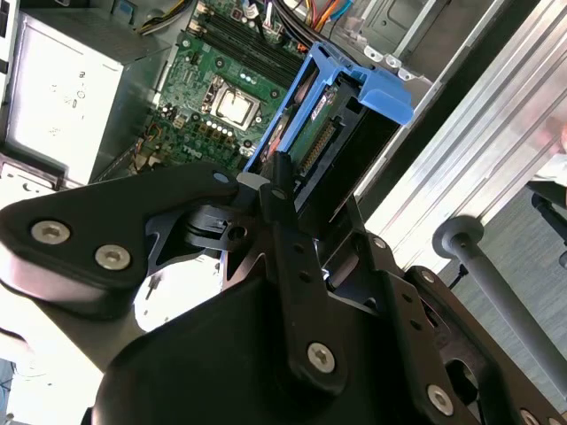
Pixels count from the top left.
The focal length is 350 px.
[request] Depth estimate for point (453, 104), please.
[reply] The range from the camera to point (453, 104) is 29.0 centimetres.
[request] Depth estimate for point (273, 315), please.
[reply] The range from the camera to point (273, 315) is 7.4 centimetres.
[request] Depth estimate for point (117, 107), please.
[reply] The range from the camera to point (117, 107) is 32.4 centimetres.
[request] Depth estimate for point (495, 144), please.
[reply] The range from the camera to point (495, 144) is 48.9 centimetres.
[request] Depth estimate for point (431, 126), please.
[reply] The range from the camera to point (431, 126) is 29.9 centimetres.
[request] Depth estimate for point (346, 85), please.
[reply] The range from the camera to point (346, 85) is 12.8 centimetres.
